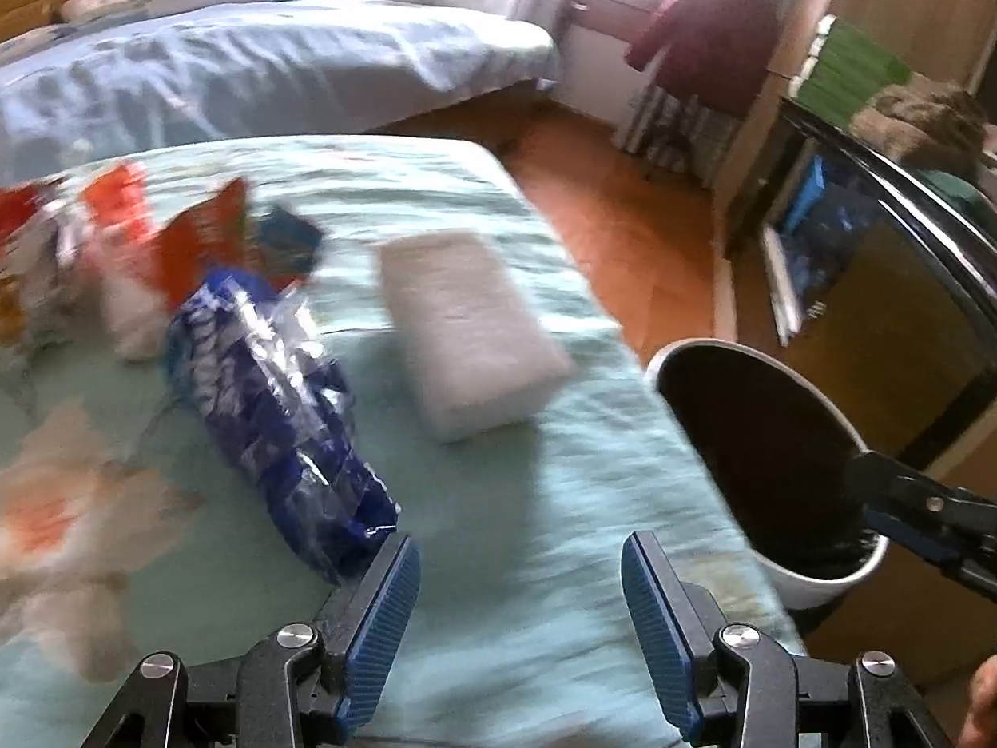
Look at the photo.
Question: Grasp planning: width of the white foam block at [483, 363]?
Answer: 1.9 in.

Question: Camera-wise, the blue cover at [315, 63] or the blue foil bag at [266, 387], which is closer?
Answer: The blue foil bag.

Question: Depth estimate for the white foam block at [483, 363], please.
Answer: 6.4 in.

